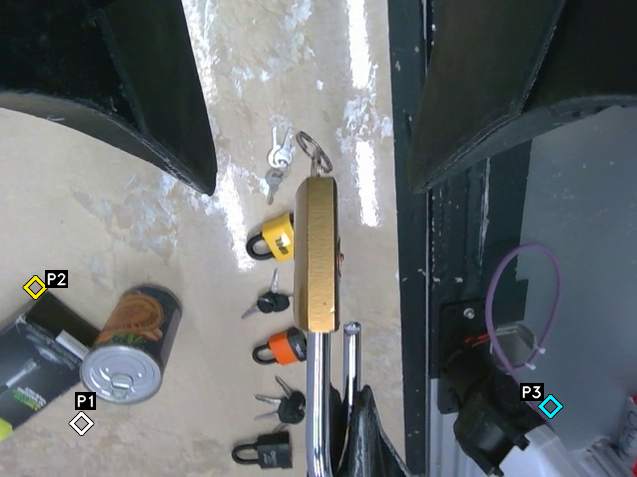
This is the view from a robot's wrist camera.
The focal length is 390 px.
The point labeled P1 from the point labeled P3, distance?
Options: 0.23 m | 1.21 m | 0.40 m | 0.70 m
0.70 m
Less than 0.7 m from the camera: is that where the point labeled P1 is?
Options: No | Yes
Yes
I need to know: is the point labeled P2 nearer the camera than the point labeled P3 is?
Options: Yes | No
Yes
